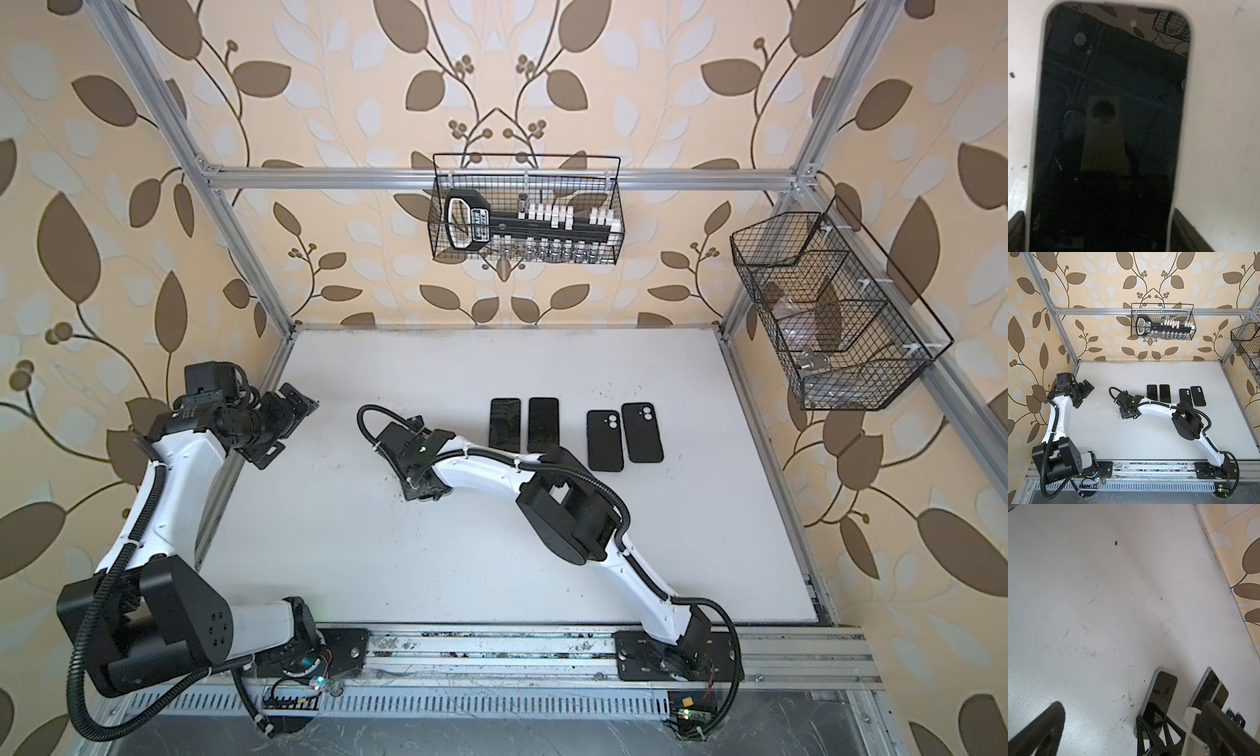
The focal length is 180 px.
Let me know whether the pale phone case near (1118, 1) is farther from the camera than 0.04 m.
yes
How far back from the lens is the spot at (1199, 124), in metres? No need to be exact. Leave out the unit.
0.11
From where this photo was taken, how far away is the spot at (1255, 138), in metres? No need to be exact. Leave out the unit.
0.11
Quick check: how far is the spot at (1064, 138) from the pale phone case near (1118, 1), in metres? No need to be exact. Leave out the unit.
0.07
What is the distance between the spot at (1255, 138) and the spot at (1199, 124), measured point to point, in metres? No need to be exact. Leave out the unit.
0.03
